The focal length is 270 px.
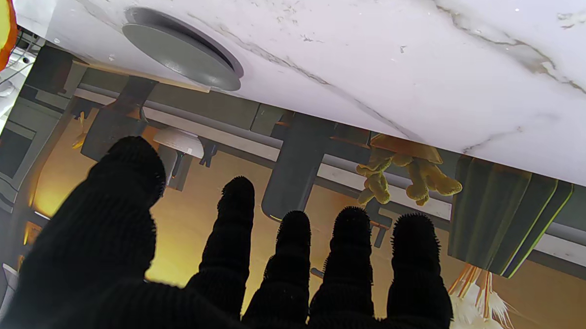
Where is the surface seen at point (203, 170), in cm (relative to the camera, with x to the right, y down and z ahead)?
(-20.4, 1.4, 59.6)

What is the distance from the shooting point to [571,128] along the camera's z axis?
246mm

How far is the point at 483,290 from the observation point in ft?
1.304

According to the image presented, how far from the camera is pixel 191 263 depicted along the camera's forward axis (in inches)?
22.36

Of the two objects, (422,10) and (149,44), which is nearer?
(422,10)

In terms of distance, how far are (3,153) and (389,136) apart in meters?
1.237

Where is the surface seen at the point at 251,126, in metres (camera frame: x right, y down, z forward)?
(-0.090, -0.083, 0.576)

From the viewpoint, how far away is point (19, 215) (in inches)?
30.23

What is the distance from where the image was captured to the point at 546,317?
14.57 inches

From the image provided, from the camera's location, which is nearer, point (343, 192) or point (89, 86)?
point (343, 192)

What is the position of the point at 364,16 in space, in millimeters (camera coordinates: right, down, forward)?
(53, -110, 206)

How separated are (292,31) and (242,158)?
1.142ft

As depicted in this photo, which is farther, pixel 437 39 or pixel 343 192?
pixel 343 192

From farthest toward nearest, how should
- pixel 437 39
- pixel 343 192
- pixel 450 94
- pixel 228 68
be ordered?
pixel 343 192, pixel 228 68, pixel 450 94, pixel 437 39

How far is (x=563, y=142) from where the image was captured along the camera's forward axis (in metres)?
0.275

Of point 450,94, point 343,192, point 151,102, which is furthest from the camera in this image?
point 151,102

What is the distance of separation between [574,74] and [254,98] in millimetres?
460

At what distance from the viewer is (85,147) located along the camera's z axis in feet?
2.397

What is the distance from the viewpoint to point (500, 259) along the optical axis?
397 millimetres

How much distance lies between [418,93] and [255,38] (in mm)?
184

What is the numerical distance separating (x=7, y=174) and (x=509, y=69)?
128.2cm

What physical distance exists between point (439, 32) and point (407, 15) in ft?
0.085

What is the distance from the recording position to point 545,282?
37.7 cm
